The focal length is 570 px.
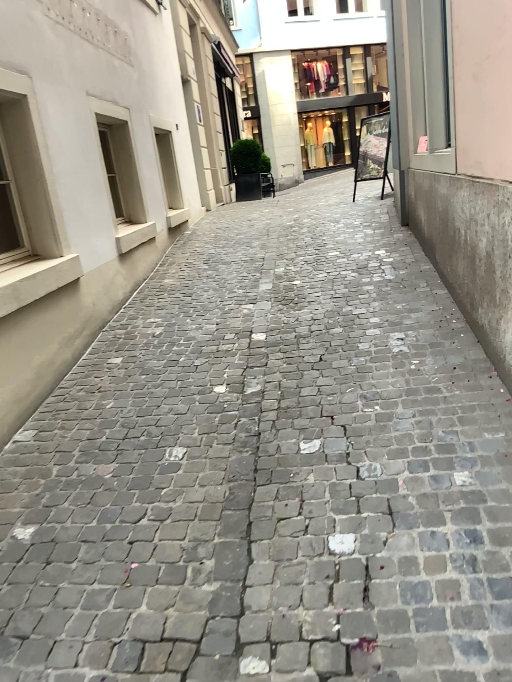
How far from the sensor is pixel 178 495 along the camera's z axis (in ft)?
7.86

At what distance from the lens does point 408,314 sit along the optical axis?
12.7 feet

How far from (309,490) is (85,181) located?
3.25m

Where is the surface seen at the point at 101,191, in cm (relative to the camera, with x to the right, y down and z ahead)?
(-131, -121, 483)

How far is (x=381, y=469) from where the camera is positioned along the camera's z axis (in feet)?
7.70

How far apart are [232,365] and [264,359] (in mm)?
205

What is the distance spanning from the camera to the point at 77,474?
2.62 meters

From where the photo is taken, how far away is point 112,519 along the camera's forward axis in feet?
7.51

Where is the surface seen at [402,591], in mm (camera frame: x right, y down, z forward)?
(457, 799, 1750)

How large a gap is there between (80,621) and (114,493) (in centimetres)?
67

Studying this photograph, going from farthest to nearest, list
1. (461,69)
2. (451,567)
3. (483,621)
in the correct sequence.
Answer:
(461,69), (451,567), (483,621)

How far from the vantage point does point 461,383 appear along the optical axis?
287 cm

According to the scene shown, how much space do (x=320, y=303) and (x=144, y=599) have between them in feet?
9.38

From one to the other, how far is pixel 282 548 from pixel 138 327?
2.68m

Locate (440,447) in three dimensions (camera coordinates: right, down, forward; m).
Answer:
(0.78, 0.48, 2.40)

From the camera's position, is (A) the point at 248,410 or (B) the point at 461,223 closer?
(A) the point at 248,410

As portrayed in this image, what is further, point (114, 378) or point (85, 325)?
point (85, 325)

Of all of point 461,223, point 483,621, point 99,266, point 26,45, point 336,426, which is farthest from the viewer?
point 99,266

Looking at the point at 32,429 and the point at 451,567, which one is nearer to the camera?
the point at 451,567

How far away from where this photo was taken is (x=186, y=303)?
4820 mm

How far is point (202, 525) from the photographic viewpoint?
220 centimetres

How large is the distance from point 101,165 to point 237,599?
13.4 feet

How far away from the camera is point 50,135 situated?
3.87 metres
